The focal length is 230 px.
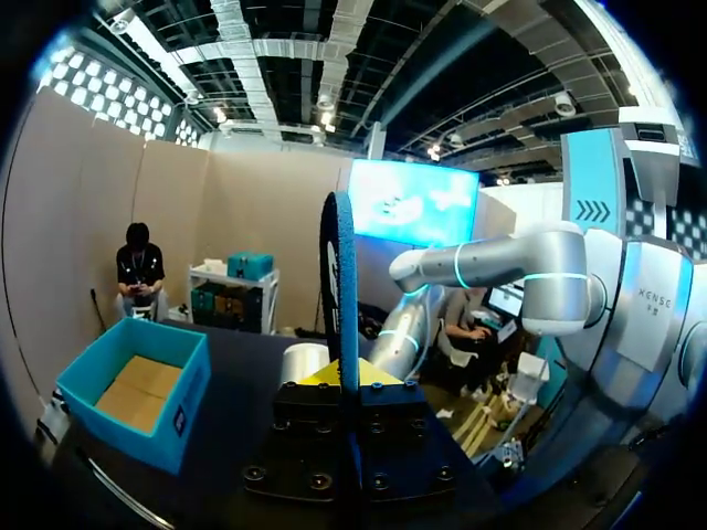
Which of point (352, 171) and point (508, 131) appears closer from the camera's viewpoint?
point (352, 171)

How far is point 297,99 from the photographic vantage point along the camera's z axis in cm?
543.6

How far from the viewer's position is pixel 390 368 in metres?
0.446

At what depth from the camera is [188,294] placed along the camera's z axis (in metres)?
1.684

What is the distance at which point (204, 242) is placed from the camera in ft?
6.883

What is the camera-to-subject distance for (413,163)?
160.7 centimetres

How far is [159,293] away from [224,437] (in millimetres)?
1556

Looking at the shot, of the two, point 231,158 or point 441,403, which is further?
point 231,158

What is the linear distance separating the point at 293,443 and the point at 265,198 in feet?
7.560

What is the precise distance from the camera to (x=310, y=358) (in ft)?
1.109

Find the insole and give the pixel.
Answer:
(338, 287)

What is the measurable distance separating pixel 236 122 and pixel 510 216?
788.2 centimetres

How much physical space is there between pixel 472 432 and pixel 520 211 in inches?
108.89

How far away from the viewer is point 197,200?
198.7 cm

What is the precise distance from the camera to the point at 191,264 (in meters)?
2.093

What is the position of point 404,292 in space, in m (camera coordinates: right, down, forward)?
(0.143, 0.058, 0.619)

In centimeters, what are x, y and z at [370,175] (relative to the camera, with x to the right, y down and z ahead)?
(15.1, -76.0, 174.9)

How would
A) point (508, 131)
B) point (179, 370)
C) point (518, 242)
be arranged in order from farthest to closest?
1. point (508, 131)
2. point (179, 370)
3. point (518, 242)
